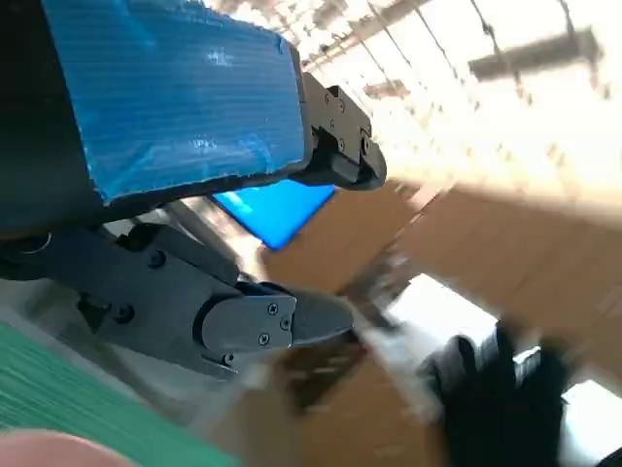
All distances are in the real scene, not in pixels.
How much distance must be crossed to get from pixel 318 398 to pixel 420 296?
1166 millimetres

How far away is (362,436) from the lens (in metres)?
2.283

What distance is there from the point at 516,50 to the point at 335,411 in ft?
9.132

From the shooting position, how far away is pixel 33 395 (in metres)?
0.373

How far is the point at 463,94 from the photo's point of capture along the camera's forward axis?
10.933ft

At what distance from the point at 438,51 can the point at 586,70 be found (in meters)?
1.175

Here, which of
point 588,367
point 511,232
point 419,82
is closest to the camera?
point 588,367

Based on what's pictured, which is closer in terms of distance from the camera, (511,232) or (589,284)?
(589,284)

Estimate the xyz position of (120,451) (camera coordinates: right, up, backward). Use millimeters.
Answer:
(-204, -234, -408)

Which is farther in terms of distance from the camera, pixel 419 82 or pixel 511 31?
pixel 419 82

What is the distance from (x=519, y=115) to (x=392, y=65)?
53.92 inches

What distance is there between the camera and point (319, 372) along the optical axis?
3057 mm

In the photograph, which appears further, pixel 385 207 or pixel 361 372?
pixel 385 207

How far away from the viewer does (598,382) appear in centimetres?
169.1

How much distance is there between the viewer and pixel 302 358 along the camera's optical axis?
3.373 meters

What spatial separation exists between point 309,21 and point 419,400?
3.793 metres

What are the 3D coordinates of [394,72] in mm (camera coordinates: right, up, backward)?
(856, 1658, -3852)

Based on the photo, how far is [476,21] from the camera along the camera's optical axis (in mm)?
2695

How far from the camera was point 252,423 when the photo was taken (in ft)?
7.554

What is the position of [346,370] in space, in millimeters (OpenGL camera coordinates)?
(276, -1011, -2868)

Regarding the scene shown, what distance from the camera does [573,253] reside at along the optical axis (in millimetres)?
2291

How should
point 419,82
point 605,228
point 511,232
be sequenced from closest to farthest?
point 605,228, point 511,232, point 419,82

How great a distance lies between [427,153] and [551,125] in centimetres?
166.3
